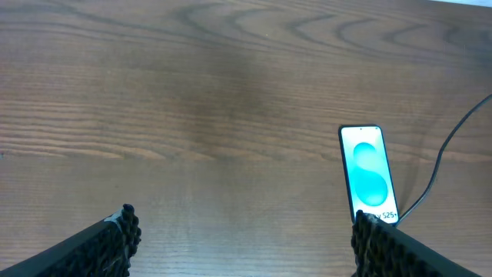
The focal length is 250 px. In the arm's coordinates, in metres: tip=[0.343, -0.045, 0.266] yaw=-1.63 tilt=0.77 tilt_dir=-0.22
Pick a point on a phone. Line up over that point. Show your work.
Phone: at (366, 164)
Going straight down, the gripper lands at: (217, 218)
Offset right in the picture ≈ 0.234 m
Offset up in the picture ≈ 0.083 m
Picture right, in the arm's axes = (cos(yaw), sin(yaw)) = (cos(-1.63), sin(-1.63)) = (-0.059, -0.998)
Picture up, in the arm's axes = (-sin(yaw), cos(yaw)) = (0.998, -0.059)
Move = offset right × picture right + offset up × picture up = 0.234 × (-0.059, -0.998) + 0.083 × (0.998, -0.059) = (0.069, -0.238) m
Goal = tip + move = (0.343, -0.045) + (0.069, -0.238) = (0.412, -0.283) m
Length of the move = √(0.069² + (-0.238)²) = 0.248 m
Already lined up (within 0.02 m)? 0.248 ≥ 0.02, so no
